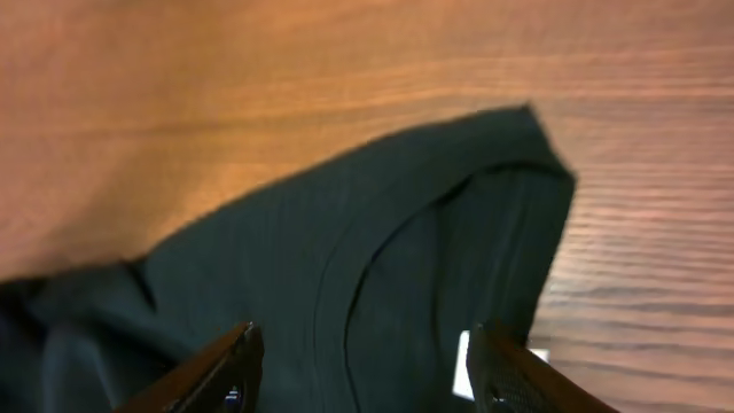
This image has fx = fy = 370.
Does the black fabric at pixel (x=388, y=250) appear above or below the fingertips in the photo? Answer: above
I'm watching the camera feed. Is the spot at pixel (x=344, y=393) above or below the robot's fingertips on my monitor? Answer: below
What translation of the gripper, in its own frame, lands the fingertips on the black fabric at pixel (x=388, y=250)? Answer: right 0.5 in; down 1.0 in; forward 3.4 in
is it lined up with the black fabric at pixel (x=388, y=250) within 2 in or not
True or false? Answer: true
